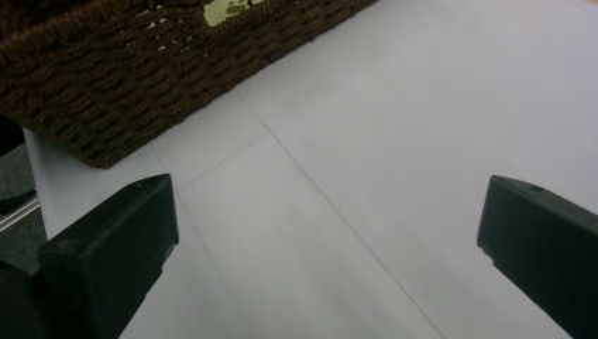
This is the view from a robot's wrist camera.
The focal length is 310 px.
I need the actual distance from the spot at pixel [127, 156] to the spot at pixel [145, 65], not the on-screen one. (in m)
0.088 m.
What's the straight distance from the spot at pixel [535, 167] over to the spot at pixel [133, 222]? (in m)
0.247 m.
What's the camera-distance offset of the spot at pixel [127, 156] beyond the spot at pixel [535, 167]? (in m)
0.062 m.
In this picture, how far from the camera is the spot at pixel [134, 134]? (in m)
0.262 m.
So how far away from us is the spot at pixel [418, 263] in this picture? (in m)
0.194 m.
From this vantage point, how far off is the spot at pixel [133, 222]? (in m)
0.069 m.
